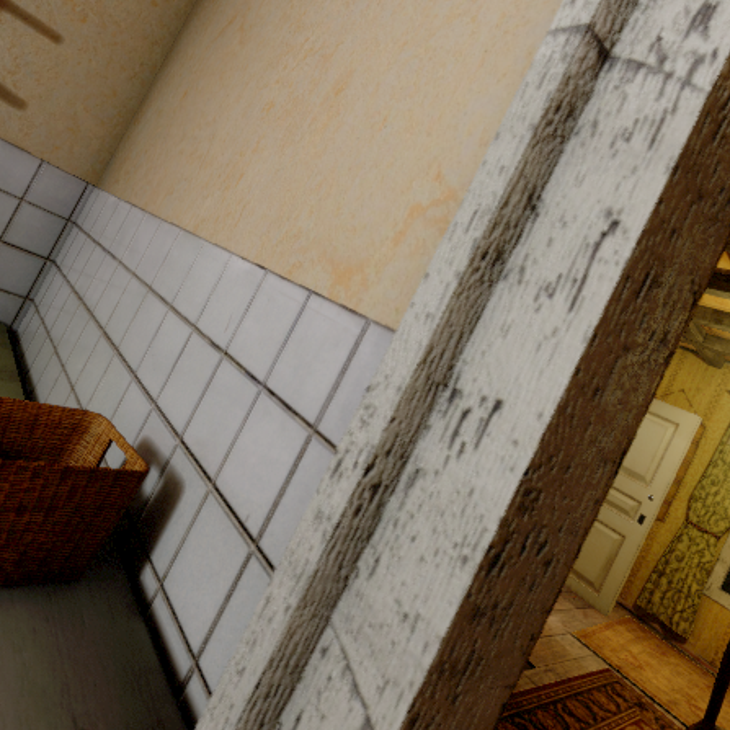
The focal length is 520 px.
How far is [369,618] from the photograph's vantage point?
0.61 metres

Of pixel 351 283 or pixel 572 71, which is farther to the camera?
pixel 351 283

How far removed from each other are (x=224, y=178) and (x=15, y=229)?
53.9 inches

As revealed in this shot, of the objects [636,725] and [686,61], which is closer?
[686,61]

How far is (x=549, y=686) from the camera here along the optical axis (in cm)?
325

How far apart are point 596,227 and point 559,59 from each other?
0.22m

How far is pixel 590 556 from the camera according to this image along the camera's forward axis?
205 inches

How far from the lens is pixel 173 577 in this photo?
926 millimetres

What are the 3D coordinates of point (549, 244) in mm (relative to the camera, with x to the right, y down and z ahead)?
(217, -143, 586)

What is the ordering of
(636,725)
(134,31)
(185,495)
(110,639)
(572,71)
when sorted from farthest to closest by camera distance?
(636,725) > (134,31) > (185,495) > (110,639) > (572,71)

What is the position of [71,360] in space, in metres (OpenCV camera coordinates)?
(-0.90, -0.03, 1.70)

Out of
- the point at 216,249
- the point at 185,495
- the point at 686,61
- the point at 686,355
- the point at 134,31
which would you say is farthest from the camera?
the point at 686,355

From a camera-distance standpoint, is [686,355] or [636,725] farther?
[686,355]

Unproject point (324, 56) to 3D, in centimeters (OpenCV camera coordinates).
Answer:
(-9, -72, 117)

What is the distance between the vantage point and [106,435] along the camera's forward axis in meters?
1.03

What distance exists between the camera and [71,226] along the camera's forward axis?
2310 mm

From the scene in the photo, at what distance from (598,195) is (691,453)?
6.08 meters

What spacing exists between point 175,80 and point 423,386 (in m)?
1.95

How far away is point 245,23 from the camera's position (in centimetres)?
165

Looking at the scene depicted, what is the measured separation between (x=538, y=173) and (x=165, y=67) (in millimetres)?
2154

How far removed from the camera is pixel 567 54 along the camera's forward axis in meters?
0.58

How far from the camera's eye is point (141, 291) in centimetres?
148

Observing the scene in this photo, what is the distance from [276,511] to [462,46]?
31.4 inches
